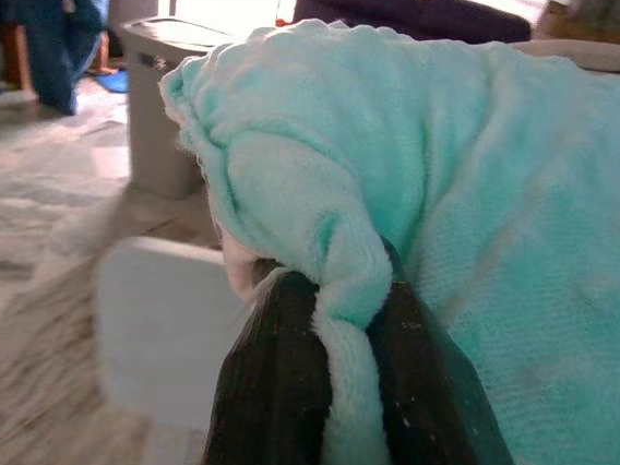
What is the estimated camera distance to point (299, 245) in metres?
0.074

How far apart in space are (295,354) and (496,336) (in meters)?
0.047

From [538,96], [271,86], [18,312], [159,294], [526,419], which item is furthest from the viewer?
[18,312]

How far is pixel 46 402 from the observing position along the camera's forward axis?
894 mm

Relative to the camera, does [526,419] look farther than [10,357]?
No

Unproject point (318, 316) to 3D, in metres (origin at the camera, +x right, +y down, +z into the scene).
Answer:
(0.001, 0.012, 0.064)

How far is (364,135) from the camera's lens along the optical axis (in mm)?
109

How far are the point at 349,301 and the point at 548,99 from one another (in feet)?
0.354

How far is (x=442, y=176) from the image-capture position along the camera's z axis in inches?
4.39

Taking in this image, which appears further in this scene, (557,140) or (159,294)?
(159,294)

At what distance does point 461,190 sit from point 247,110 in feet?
0.181

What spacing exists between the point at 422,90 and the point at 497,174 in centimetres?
3.3

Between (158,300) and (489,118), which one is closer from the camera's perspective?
(489,118)

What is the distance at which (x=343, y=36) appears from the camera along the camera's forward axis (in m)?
0.131

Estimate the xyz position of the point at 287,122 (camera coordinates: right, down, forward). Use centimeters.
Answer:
(-0.5, -2.4, 9.6)

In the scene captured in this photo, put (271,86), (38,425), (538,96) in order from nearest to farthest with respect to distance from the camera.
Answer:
(271,86) < (538,96) < (38,425)

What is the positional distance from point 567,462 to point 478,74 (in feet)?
0.348

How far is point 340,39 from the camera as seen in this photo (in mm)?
129

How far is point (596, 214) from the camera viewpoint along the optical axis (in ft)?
0.356

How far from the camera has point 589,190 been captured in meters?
0.113

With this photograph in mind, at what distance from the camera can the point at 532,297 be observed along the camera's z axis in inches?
3.65

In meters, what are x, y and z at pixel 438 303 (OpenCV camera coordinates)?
(0.026, 0.015, 0.091)

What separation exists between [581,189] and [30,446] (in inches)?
40.36
